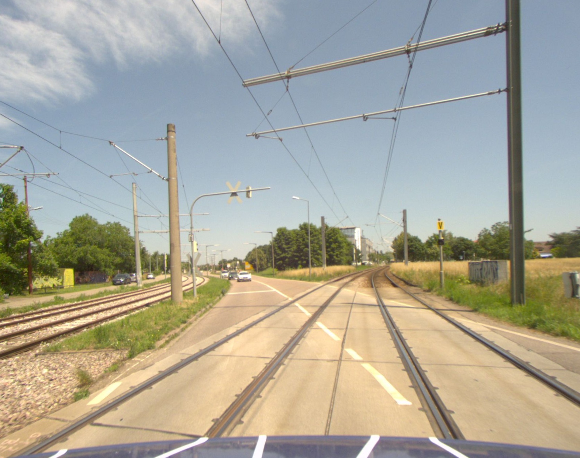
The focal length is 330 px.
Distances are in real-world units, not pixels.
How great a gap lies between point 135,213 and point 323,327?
30118mm

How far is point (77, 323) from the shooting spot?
447 inches

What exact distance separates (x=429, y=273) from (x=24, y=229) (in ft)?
98.0

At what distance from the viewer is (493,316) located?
10.0 metres

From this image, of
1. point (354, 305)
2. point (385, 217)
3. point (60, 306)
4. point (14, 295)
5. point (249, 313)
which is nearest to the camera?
point (249, 313)

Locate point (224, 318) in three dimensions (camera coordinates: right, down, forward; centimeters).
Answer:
(-214, 293, 1044)

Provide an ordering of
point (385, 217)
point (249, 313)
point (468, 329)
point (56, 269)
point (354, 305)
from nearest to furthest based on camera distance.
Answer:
1. point (468, 329)
2. point (249, 313)
3. point (354, 305)
4. point (56, 269)
5. point (385, 217)

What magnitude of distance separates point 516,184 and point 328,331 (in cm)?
610

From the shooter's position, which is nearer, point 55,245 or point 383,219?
point 383,219

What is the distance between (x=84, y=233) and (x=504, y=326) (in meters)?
66.8

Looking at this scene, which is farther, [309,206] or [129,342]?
[309,206]

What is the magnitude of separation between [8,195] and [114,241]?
41722mm

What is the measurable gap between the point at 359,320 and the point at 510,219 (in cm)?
484

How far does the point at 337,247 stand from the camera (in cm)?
7380

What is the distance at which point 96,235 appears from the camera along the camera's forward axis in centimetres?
6041

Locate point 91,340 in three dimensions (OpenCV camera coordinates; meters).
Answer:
(-4.62, 2.59, 7.13)

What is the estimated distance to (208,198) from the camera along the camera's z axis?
17.3m

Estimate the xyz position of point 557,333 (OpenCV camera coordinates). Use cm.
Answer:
(564, 225, 731)

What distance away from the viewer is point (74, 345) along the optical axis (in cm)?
686

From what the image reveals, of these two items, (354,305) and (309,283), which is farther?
(309,283)

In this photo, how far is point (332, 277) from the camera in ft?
120

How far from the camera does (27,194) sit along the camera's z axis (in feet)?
88.4

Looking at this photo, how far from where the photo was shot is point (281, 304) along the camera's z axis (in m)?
15.6
